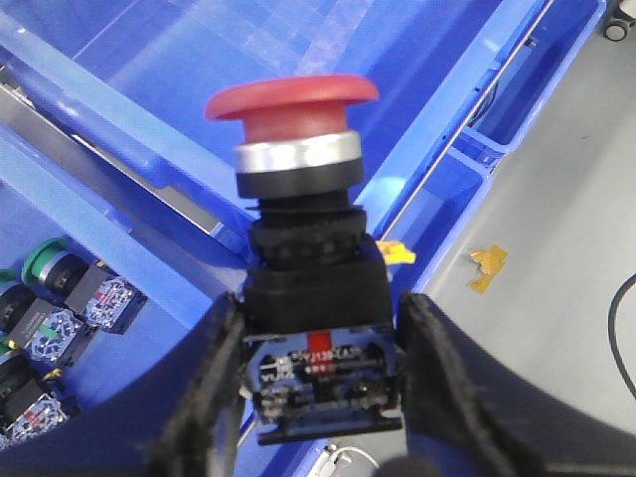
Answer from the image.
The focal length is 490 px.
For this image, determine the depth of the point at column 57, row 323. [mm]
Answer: It's 328 mm away.
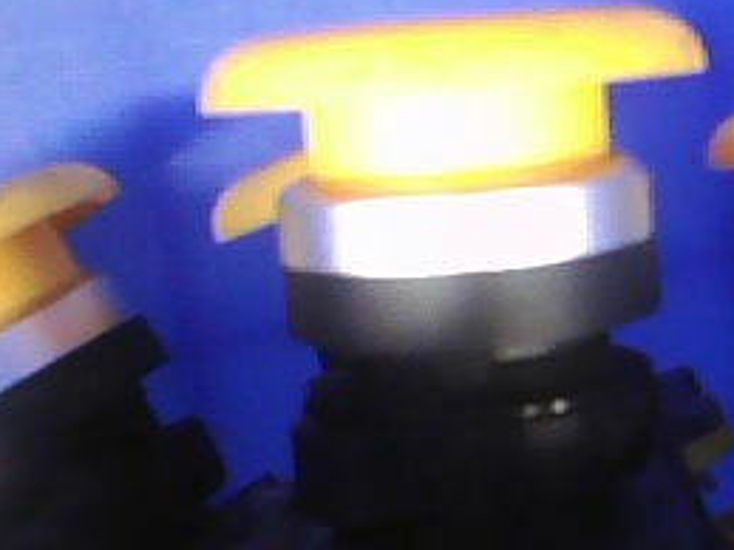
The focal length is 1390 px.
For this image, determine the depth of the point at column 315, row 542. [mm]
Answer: It's 109 mm away.
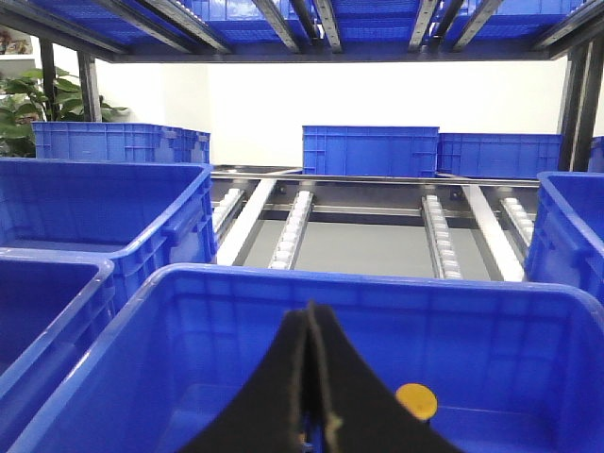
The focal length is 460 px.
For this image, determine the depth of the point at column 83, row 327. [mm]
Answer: It's 443 mm away.
